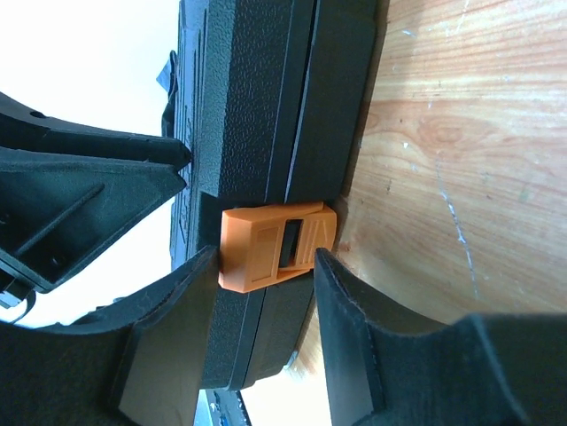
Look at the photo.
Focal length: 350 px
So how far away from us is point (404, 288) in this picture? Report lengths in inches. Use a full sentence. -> In camera coordinates, point (404, 288) has a depth of 4.9 in.
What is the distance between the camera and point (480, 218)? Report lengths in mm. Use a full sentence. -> Point (480, 218) appears at a camera distance of 96 mm.
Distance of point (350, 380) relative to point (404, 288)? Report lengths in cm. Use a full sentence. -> In the real scene, point (404, 288) and point (350, 380) are separated by 5.7 cm, point to point.
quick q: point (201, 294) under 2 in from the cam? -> No.
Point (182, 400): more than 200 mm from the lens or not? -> No.
